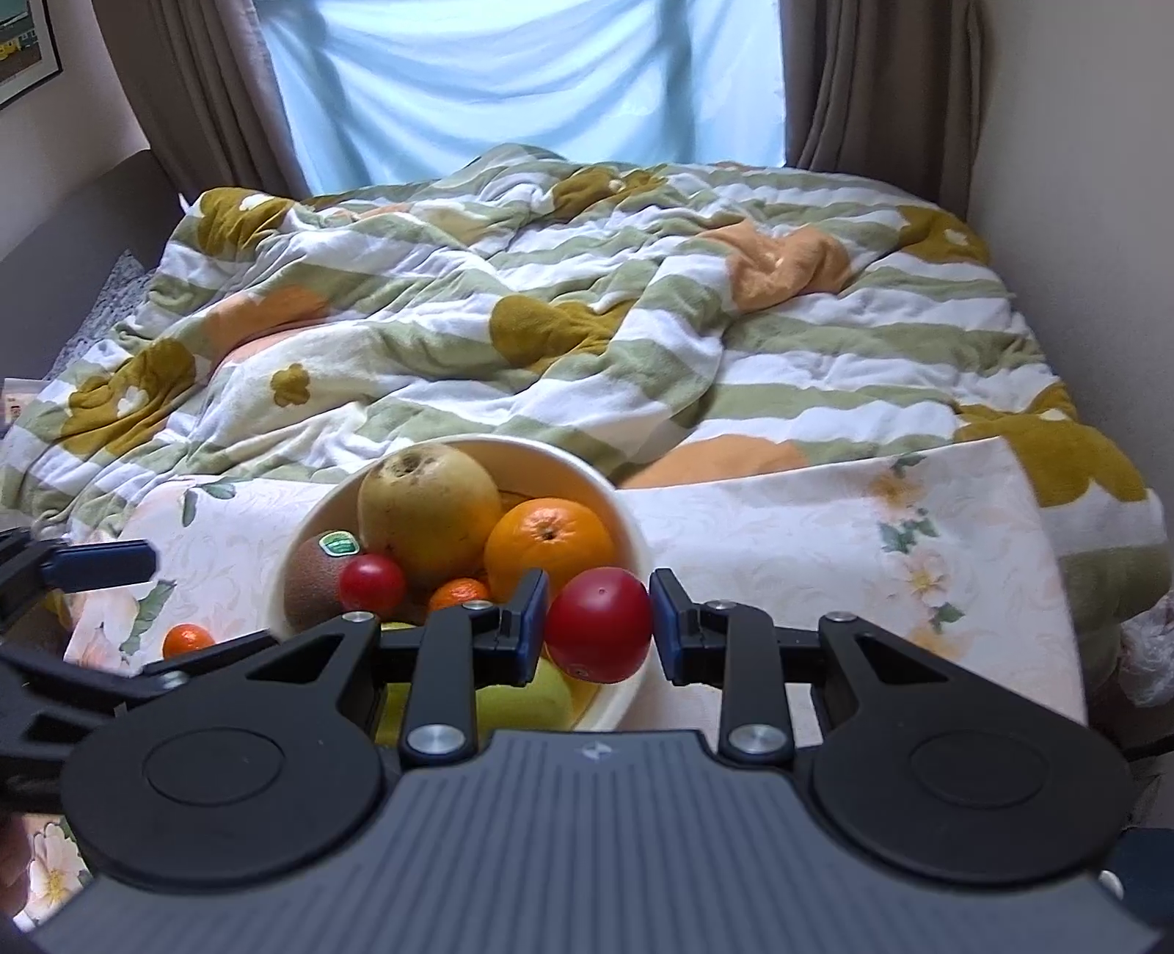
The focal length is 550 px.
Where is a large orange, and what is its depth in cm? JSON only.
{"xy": [552, 534], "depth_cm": 22.7}
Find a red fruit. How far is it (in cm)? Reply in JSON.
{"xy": [601, 617], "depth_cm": 12.1}
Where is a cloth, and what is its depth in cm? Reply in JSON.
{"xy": [882, 81], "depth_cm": 86.6}
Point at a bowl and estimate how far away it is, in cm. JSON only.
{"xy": [527, 468], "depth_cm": 28.8}
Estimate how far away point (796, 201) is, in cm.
89.0
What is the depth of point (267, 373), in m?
0.673
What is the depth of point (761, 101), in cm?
111.4
